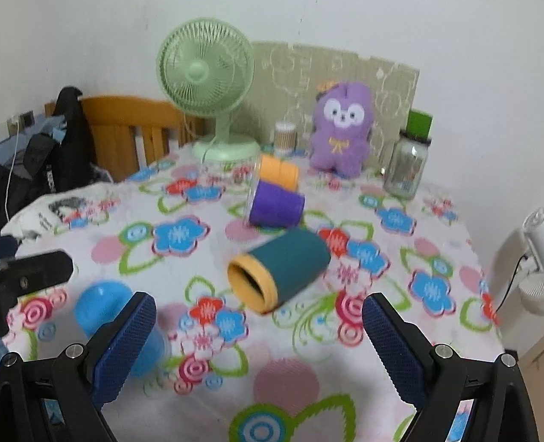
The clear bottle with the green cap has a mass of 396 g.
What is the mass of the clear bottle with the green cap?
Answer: The mass of the bottle is 396 g.
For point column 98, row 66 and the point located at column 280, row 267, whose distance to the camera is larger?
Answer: Point column 98, row 66.
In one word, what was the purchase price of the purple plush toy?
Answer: Unknown
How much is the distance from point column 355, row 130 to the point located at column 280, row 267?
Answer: 407 millimeters.
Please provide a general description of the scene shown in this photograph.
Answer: The photograph shows a table covered with a white cloth bearing a colourful floral pattern, on which several objects are arranged, including a pale green fan, a purple plush toy, a clear bottle with a green cap and a dark green cylindrical object. A blue object stands at the left, and black gripper parts are visible at the lower edges. A wooden chair back and a pale wall can be seen in the background.
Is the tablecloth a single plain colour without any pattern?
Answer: No, it is patterned.
